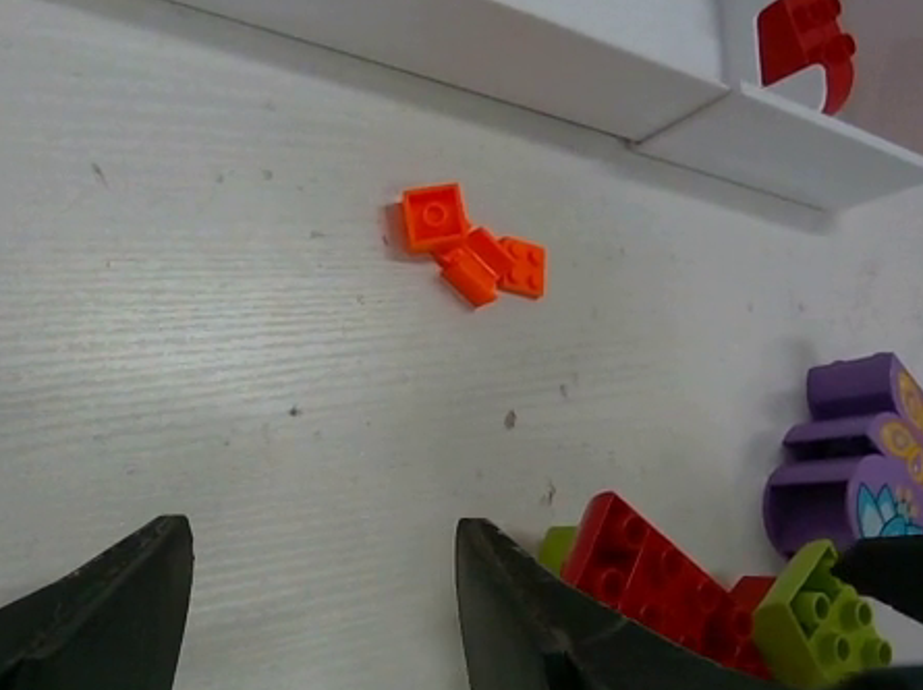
From the hand's current position, the red brick seen at (x=652, y=570) is to the right.
Measured from the camera, the red brick seen at (x=652, y=570) is 21.0 cm away.
